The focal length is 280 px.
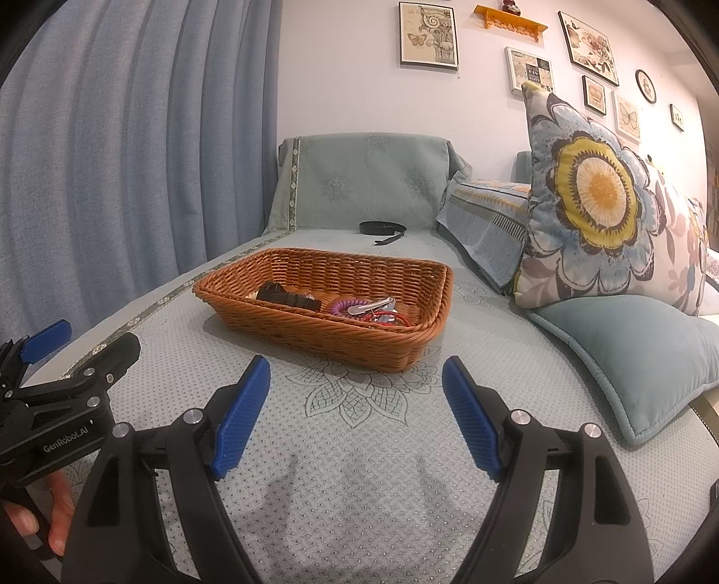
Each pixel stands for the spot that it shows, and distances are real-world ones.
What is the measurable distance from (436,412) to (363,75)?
148.4 centimetres

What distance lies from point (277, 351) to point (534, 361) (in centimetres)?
29.6

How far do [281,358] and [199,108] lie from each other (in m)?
0.841

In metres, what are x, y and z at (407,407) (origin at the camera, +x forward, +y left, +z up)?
(0.212, -0.041, -0.095)

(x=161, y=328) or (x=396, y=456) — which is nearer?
(x=396, y=456)

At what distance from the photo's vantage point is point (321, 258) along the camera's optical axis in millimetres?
413

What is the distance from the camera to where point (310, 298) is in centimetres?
28.0

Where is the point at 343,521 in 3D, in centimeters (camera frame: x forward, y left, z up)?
(11.9, 0.8, -13.3)

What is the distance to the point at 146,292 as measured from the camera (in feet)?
1.975

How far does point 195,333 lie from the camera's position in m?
0.311

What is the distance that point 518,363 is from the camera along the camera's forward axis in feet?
0.880

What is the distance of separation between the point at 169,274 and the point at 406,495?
0.789m

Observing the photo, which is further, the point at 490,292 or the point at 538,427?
the point at 490,292

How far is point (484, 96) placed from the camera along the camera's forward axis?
1053 millimetres

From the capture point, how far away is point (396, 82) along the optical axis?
1.088 metres

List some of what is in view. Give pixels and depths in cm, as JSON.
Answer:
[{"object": "jewelry", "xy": [364, 308], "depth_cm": 31.1}, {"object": "dark brown strap", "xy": [288, 298], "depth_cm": 26.7}]

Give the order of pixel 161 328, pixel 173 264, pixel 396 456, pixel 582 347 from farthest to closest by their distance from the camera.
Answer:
pixel 173 264 > pixel 161 328 > pixel 582 347 > pixel 396 456

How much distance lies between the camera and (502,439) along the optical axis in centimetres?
6.3
